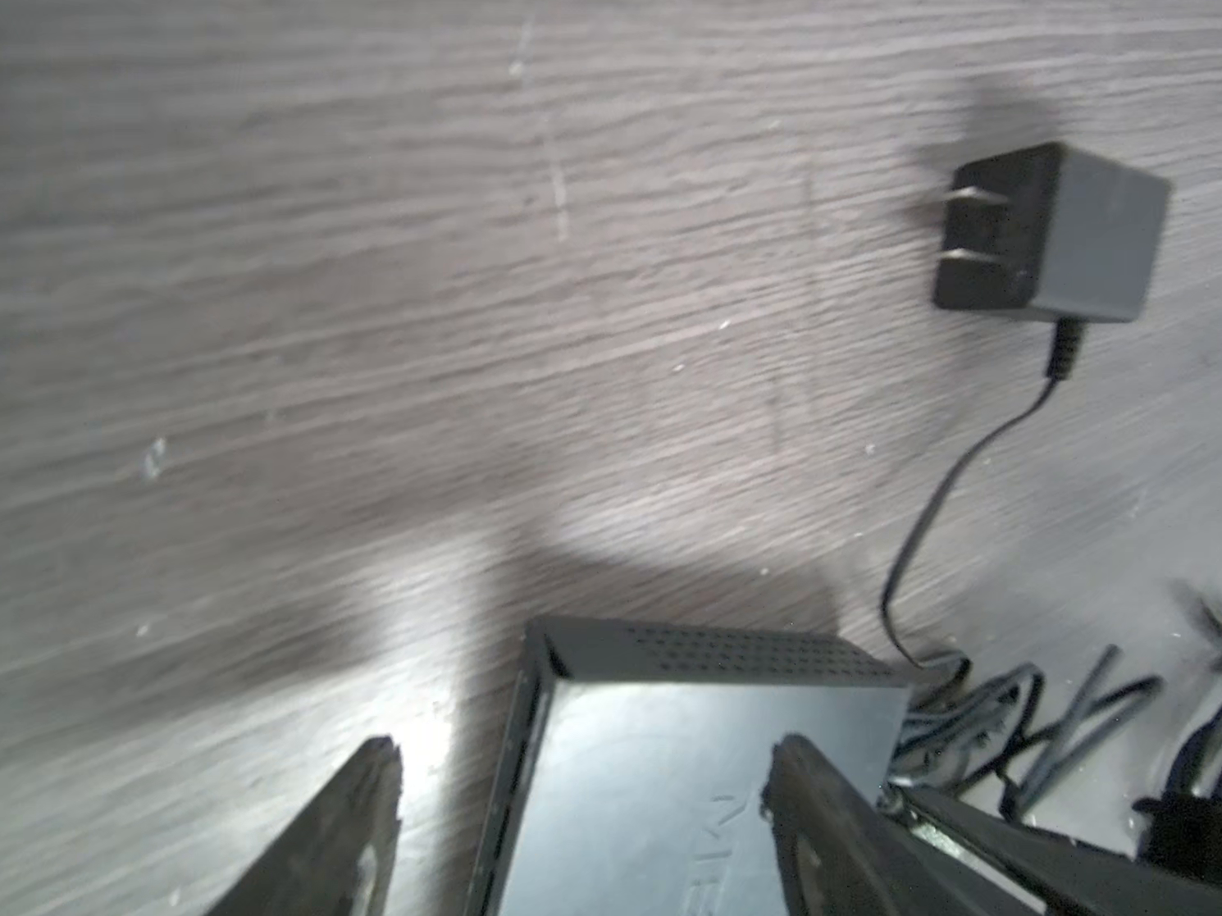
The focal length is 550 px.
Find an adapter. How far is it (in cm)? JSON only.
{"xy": [1055, 215], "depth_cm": 12.5}
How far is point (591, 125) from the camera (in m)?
0.107
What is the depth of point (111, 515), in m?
0.089
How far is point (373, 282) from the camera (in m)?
0.097
